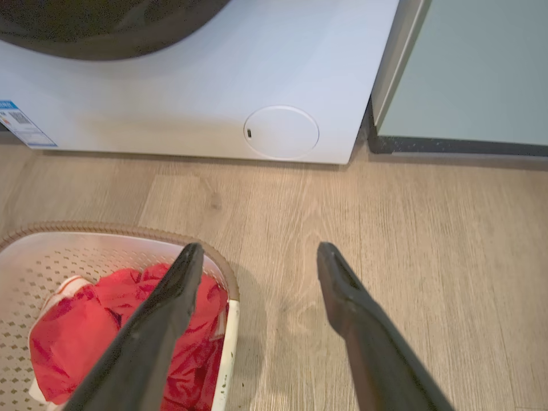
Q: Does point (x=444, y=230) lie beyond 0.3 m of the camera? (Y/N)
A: Y
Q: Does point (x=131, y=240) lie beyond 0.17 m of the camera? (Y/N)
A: Y
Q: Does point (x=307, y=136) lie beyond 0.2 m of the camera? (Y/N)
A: Y
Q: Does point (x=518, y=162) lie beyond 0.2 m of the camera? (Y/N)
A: Y
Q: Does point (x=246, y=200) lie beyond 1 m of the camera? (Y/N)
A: N
